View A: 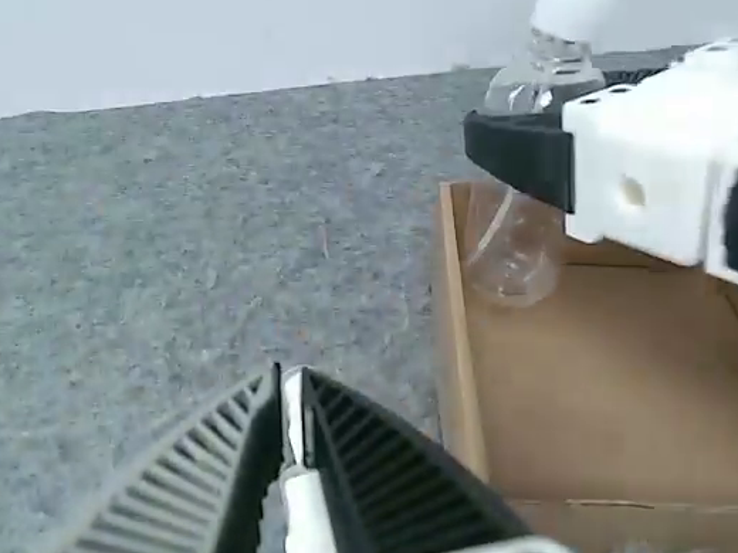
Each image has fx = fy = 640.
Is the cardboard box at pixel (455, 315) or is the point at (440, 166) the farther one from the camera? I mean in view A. The point at (440, 166) is farther.
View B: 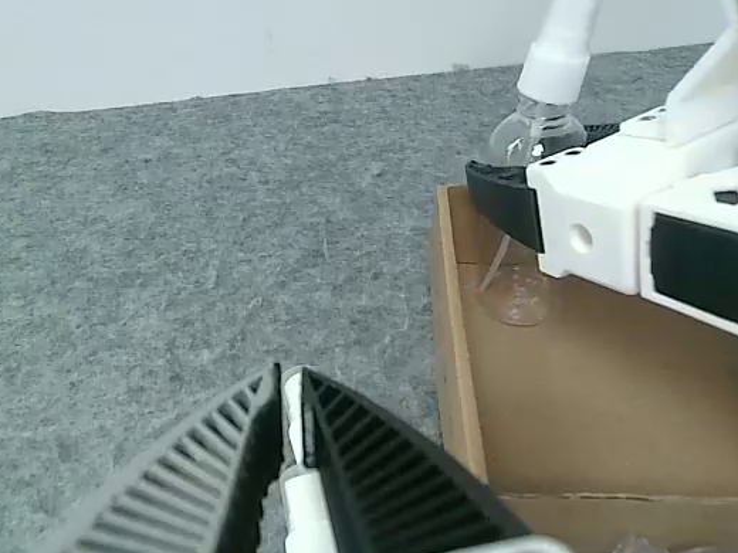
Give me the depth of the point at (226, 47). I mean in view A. The depth is 20.2 inches.
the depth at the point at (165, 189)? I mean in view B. Depth: 16.4 inches.
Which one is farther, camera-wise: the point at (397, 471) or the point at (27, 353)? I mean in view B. The point at (27, 353) sits farther back.
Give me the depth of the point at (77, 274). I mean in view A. Close to 14.2 inches.
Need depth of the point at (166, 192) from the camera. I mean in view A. 16.4 inches.
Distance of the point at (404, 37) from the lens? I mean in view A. Approximately 21.1 inches.
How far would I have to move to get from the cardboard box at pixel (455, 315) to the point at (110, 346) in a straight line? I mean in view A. Around 7.2 inches.
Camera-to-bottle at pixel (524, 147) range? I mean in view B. Its depth is about 11.5 inches.
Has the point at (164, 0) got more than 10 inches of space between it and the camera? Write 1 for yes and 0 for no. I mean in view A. 1
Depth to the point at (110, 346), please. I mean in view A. Approximately 12.7 inches.
